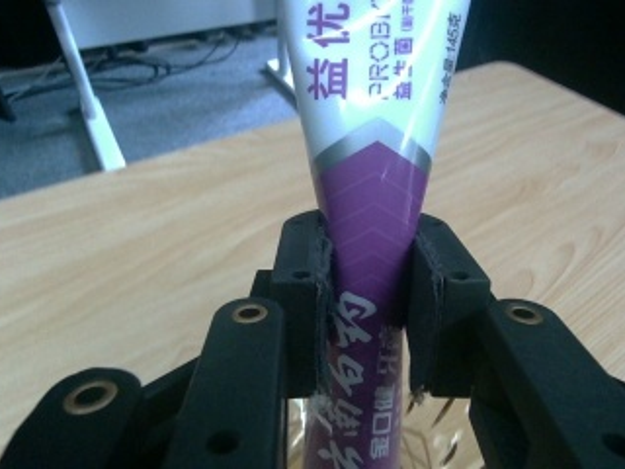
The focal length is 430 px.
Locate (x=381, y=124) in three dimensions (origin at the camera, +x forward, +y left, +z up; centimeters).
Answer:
(8.0, -1.3, 2.1)

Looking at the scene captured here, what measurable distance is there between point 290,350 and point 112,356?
190 millimetres

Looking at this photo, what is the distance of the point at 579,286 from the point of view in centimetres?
27.7

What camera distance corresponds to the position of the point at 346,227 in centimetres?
8.9

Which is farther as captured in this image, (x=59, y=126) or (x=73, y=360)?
(x=59, y=126)

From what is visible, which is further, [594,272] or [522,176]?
[522,176]

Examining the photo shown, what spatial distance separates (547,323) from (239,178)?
297mm

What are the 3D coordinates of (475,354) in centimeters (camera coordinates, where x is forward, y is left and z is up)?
(7.7, -3.0, -2.2)

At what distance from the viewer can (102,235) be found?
295mm

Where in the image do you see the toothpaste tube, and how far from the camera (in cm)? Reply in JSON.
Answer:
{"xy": [374, 147], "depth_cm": 8.2}

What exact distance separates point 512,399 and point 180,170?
1.078ft

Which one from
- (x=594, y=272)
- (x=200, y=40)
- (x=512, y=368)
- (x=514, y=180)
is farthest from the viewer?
(x=200, y=40)

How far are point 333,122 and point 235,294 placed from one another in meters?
0.20

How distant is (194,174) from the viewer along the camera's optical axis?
1.135 feet

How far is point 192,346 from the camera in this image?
0.781 feet

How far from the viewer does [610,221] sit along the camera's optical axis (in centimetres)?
32.2

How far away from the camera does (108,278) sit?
269 mm

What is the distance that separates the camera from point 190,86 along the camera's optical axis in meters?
1.70
